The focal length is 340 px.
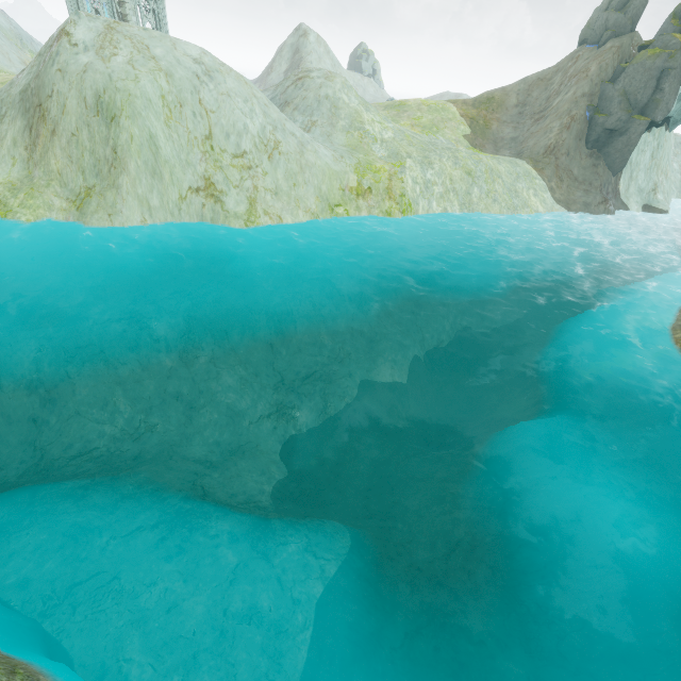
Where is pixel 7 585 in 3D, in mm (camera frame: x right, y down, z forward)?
(-7652, 5644, 7836)

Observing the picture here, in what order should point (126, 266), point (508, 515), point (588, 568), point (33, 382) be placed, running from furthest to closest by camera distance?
point (126, 266) → point (33, 382) → point (508, 515) → point (588, 568)

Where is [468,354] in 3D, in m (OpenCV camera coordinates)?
(9.88, 1.11, 26.25)

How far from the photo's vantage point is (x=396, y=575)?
10781mm

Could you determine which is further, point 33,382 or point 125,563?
point 33,382

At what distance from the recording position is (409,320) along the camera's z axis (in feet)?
79.5

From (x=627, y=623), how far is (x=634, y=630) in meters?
0.18

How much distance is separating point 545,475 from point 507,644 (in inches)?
207

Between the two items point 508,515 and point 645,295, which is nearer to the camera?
point 508,515

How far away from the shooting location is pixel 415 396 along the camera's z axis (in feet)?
71.9

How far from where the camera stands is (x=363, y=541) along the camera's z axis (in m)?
11.2

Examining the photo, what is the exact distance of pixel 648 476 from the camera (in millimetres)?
10922

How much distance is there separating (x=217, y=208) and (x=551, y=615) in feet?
75.5

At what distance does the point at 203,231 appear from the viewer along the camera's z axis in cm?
2064

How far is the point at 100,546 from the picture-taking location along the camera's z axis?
8.69 metres

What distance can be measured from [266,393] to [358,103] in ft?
84.3

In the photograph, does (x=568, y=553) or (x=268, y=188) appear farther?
(x=268, y=188)

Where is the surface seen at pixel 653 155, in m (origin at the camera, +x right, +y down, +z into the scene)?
(35.23, -20.76, 38.28)

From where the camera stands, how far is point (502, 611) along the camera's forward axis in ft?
32.6

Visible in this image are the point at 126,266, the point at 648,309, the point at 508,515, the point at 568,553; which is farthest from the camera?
the point at 648,309

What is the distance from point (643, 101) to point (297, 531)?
47.5 metres

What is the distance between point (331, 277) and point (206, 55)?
49.4 ft

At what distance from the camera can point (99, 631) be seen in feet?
24.3
